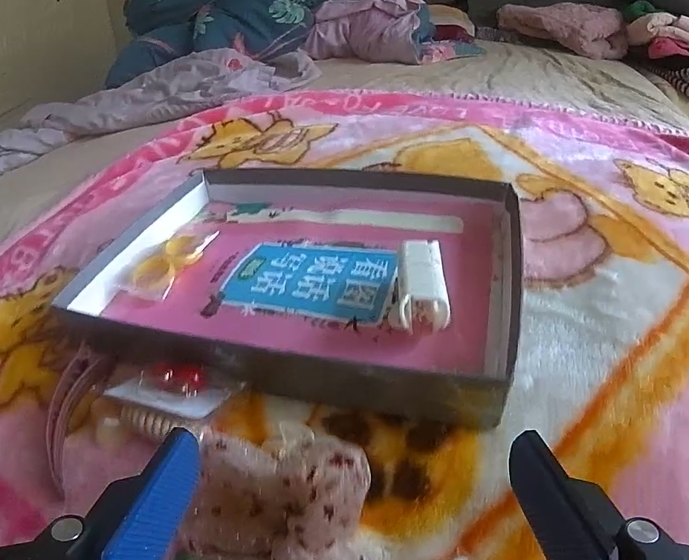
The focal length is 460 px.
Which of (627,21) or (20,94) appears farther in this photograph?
(20,94)

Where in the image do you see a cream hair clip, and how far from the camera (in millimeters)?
[422, 282], 252 millimeters

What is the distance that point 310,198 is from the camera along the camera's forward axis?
1.410 ft

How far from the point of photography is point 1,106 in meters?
1.767

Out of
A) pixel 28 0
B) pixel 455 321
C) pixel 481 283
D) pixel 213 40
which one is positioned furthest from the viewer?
pixel 28 0

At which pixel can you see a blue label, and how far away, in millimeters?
(314, 279), 327 millimeters

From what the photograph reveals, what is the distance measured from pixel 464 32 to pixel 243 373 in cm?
171.6

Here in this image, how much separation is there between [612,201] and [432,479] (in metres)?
0.362

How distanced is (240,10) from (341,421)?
133.1 centimetres

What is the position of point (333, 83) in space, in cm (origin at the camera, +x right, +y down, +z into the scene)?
(-2.8, -46.2, 100.5)

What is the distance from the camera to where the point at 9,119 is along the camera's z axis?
184.2 cm

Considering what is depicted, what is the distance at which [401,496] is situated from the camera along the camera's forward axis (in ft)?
0.649

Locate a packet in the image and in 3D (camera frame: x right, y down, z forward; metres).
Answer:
(177, 379), at (-0.094, 0.055, 0.240)

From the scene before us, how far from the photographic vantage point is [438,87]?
90.6 centimetres

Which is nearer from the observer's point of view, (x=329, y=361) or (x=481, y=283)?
(x=329, y=361)

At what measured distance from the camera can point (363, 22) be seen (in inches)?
47.07

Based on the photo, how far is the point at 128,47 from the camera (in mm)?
1195

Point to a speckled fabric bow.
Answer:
(299, 498)

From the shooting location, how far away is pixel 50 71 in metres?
2.032

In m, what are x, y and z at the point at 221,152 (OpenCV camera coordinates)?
(-0.168, -0.177, 0.595)

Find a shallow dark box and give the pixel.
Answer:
[511, 275]

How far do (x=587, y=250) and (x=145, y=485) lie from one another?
0.365 m
